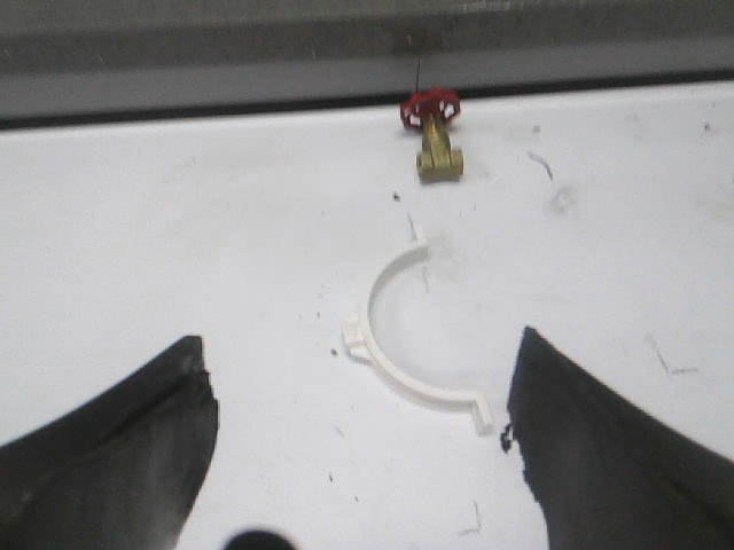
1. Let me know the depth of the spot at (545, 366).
103 millimetres
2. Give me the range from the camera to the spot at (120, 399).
85 millimetres
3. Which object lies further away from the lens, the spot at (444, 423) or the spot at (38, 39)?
The spot at (38, 39)
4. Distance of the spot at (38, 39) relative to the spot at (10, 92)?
65 millimetres
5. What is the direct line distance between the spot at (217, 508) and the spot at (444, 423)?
135 millimetres
